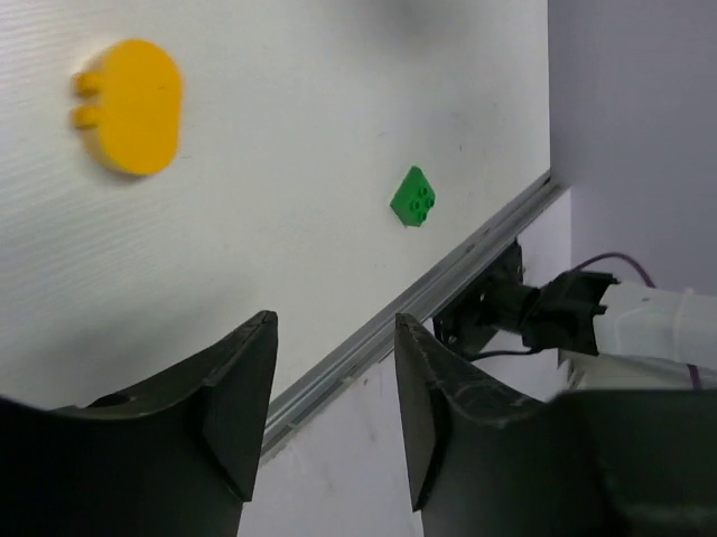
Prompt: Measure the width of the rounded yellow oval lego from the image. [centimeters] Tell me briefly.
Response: I'd say 5.0 cm.

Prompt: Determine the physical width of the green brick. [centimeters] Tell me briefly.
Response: Roughly 3.6 cm.

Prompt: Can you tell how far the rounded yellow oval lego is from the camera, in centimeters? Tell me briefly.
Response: I'd estimate 21.0 cm.

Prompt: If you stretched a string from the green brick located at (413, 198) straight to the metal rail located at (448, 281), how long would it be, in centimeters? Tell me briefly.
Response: Best guess: 14.1 cm.

